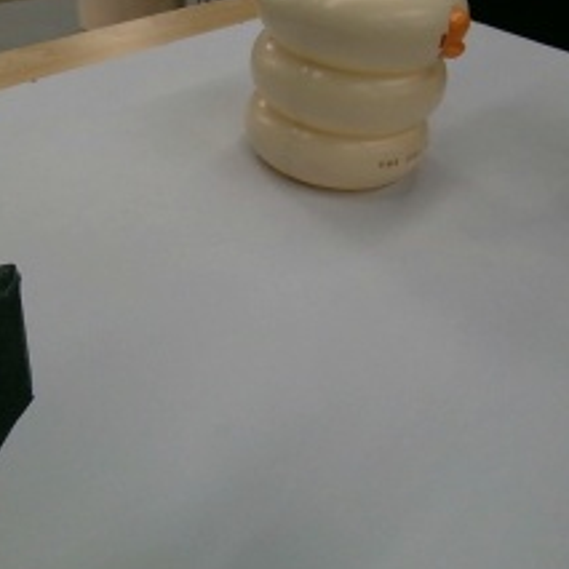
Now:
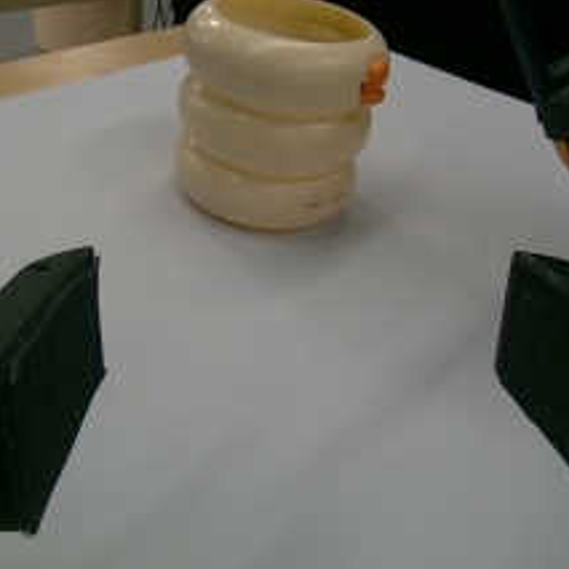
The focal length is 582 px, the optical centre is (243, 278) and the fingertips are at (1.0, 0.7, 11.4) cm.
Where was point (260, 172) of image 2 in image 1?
[334, 130]
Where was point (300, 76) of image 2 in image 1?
[378, 28]
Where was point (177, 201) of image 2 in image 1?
[248, 162]
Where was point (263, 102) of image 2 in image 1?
[339, 57]
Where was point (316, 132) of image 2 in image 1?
[392, 88]
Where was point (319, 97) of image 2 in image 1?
[396, 50]
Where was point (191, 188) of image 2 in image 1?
[262, 148]
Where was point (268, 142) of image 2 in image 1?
[343, 99]
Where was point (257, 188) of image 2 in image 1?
[331, 146]
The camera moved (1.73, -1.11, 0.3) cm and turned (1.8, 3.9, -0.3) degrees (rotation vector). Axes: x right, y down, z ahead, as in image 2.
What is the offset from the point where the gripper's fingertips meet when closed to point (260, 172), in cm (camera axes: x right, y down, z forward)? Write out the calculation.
In image 1: (334, 130)
Lens distortion: small
With the camera's turn undone = (334, 130) rotated by (-1.8, -3.9, 0.3) degrees = (294, 151)
Disparity in x = 294 - 260 = 34 px
Pixels from centre = 294 - 243 = 51 px
Depth = (focal length · move right - pixels from centre · move ahead) / disparity = (582 · 1.73 - 51 · 0.3) / 34 = (1006.86 - 15.3) / 34 = 991.56 / 34 = 29.2 cm
Right of the camera = (x - centre x) · depth / focal length = (260 - 243) · 29.2 / 582 = 0.9 cm
Down from the camera = (y - centre y) · depth / focal length = (172 - 278) · 29.2 / 582 = -5.3 cm
From the fingertips = (right, down, depth) - fingertips = (0.9, -5.3, 29.2) - (1.0, 0.7, 11.4) = (-0.1, -6.0, 17.8) cm
Is that point where the fingertips would close? no
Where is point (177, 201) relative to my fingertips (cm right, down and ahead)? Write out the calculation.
In image 1: (248, 162)
Lens distortion: small
With the camera's turn undone = (248, 162) rotated by (-1.8, -3.9, 0.3) degrees = (209, 181)
Disparity in x = 209 - 177 = 32 px
Pixels from centre = 209 - 243 = -34 px
Depth = (focal length · move right - pixels from centre · move ahead) / disparity = (582 · 1.73 - (-34) · 0.3) / 32 = (1006.86 - (-10.2)) / 32 = 1017.06 / 32 = 31.8 cm
Right of the camera = (x - centre x) · depth / focal length = (177 - 243) · 31.8 / 582 = -3.6 cm
Down from the camera = (y - centre y) · depth / focal length = (201 - 278) · 31.8 / 582 = -4.2 cm
From the fingertips = (right, down, depth) - fingertips = (-3.6, -4.2, 31.8) - (1.0, 0.7, 11.4) = (-4.6, -4.9, 20.4) cm
Is that point where the fingertips would close? no
